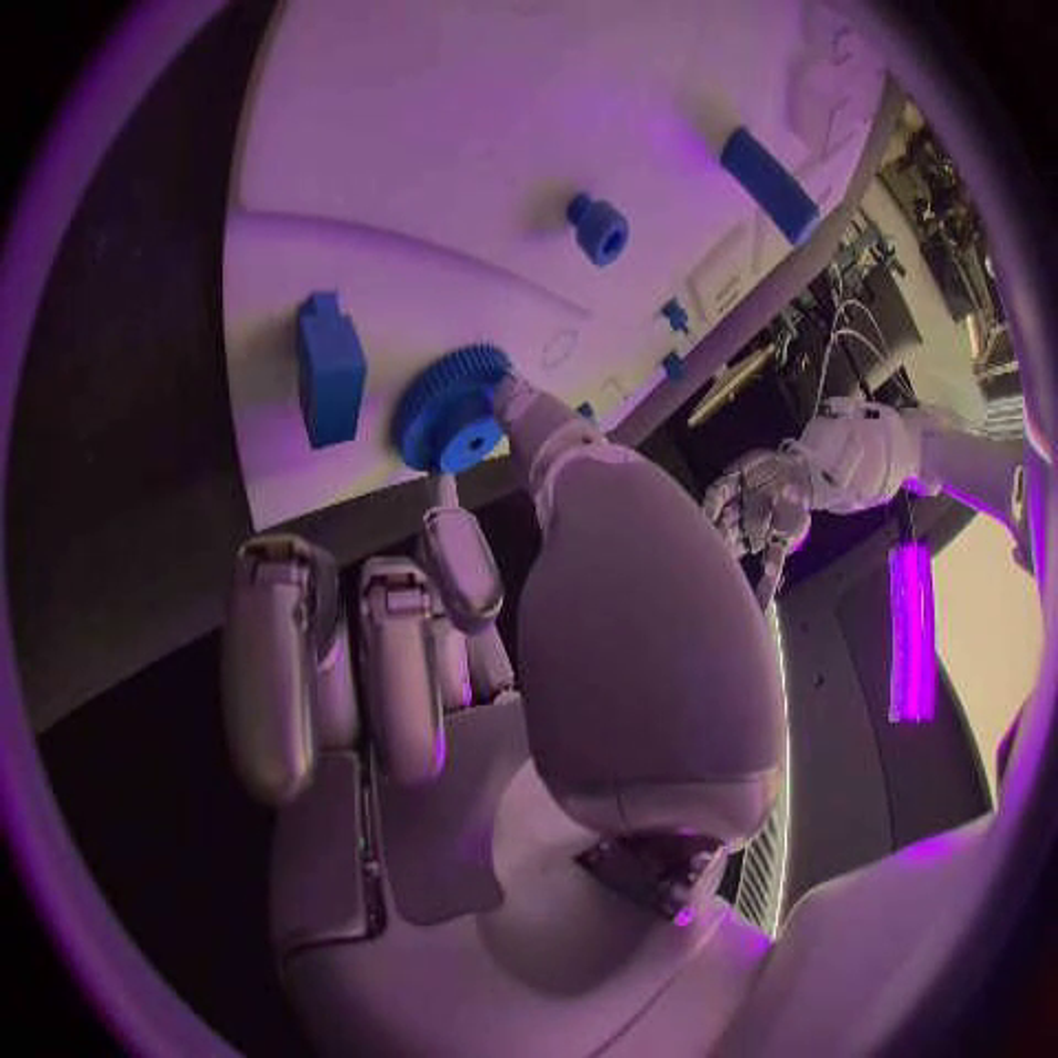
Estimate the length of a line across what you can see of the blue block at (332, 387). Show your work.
Actual size ≈ 3.3 cm
Edges: (327, 291), (336, 443)
Apparent size = √((336 − 327)² + (443 − 291)²) = 152 px
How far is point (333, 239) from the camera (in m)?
0.048
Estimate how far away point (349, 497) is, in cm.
13.5
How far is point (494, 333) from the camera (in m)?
0.108
